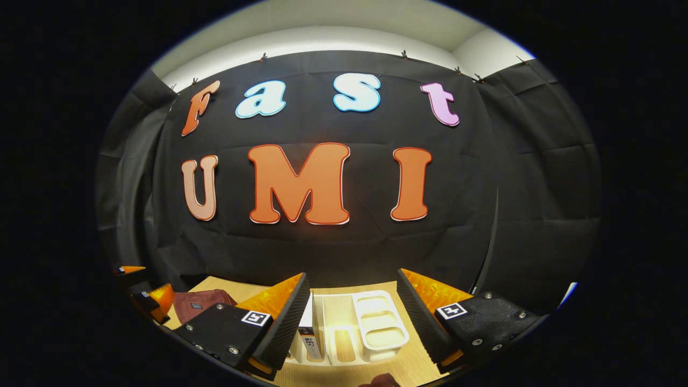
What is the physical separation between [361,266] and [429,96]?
911 millimetres

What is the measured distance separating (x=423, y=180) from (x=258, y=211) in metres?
0.611

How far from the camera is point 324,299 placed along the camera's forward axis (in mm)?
391

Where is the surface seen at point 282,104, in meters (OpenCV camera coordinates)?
(-0.227, -0.390, 0.510)

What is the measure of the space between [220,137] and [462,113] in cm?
111.4

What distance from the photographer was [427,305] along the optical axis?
7.7cm

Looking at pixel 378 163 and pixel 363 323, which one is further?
pixel 378 163

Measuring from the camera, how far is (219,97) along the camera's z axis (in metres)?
0.468

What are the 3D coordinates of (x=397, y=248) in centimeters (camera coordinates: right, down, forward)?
(21.6, 23.5, 65.7)

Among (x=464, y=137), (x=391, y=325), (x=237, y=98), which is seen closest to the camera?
(x=391, y=325)

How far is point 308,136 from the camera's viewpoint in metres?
0.528

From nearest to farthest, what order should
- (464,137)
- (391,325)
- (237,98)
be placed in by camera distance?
(391,325) < (237,98) < (464,137)

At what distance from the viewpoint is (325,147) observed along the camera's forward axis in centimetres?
53.2

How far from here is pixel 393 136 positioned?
1.865ft

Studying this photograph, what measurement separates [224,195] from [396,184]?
0.626 meters

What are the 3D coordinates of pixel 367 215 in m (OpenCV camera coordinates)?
(0.079, 0.070, 0.595)

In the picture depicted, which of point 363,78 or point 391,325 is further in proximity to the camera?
point 363,78

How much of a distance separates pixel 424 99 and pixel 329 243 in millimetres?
796

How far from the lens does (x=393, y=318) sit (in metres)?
0.309

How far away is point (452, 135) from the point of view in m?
0.610

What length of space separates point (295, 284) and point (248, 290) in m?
0.742

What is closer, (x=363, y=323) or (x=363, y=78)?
(x=363, y=323)

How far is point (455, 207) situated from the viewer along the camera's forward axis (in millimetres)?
650
